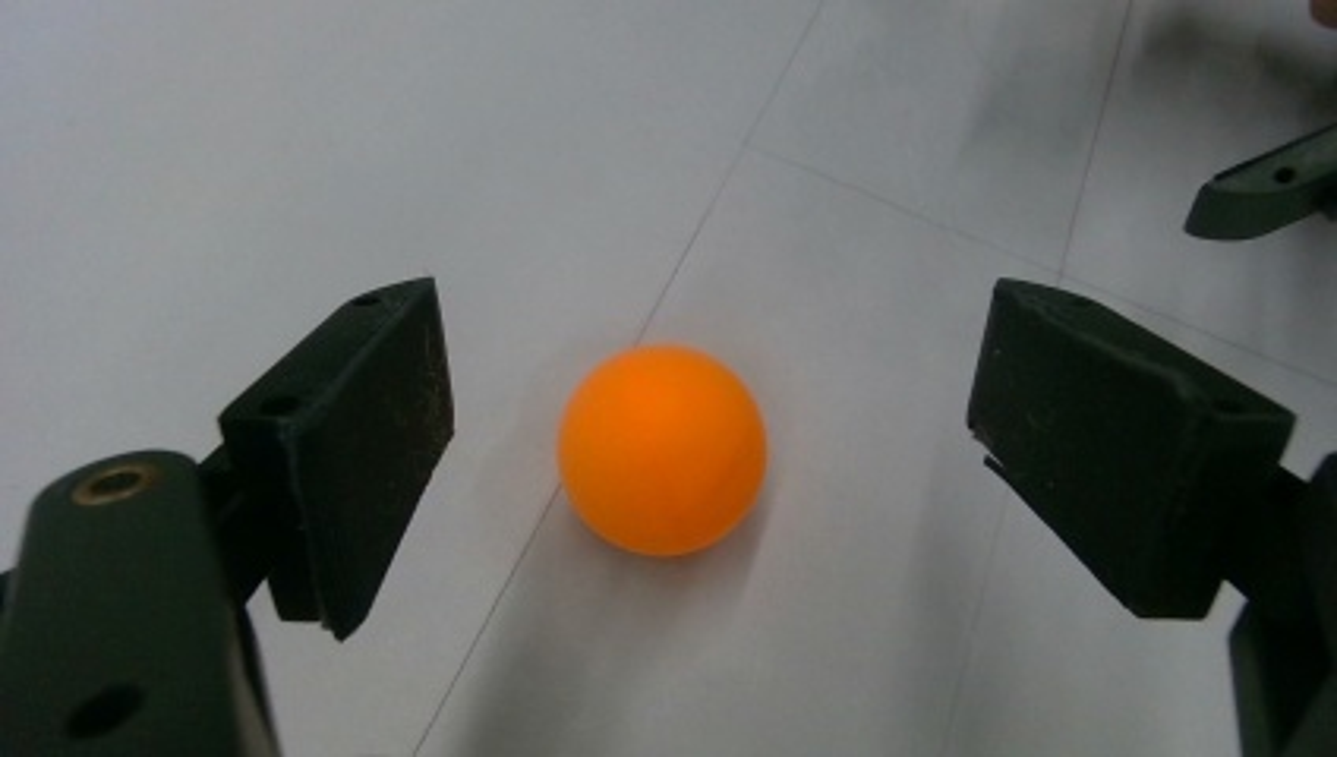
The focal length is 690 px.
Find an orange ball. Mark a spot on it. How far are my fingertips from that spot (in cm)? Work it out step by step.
Where the fingertips would meet: at (698, 349), depth ≈ 10.8 cm
Orange ball: at (663, 449), depth ≈ 11.5 cm
Ahead = object depth - fingertip depth = 11.5 - 10.8 = 0.7 cm
Right of the fingertips ≈ -0.5 cm
Down from the fingertips ≈ 1.6 cm
Straight-line distance = √(ahead² + right² + down²) = √(0.7² + (-0.5)² + 1.6²) = 1.8 cm
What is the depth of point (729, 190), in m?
0.185
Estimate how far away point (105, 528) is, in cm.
6.0
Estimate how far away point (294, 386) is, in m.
0.074
